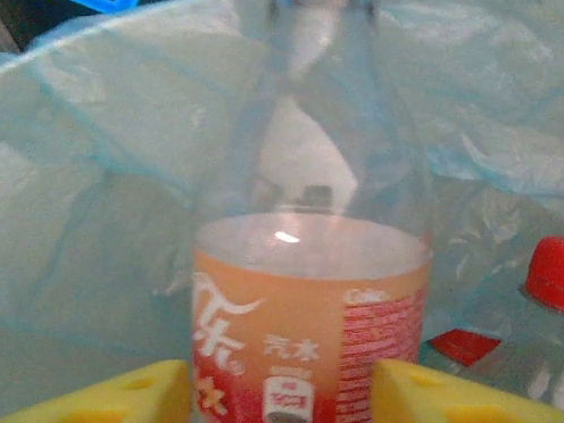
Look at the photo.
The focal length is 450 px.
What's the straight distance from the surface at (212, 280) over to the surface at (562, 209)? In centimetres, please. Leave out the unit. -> 10.8
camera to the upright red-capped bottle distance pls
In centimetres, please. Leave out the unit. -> 9.0
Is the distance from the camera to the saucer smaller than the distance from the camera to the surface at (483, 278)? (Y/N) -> Can't see any saucer.
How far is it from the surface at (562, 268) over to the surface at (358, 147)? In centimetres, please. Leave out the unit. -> 8.1
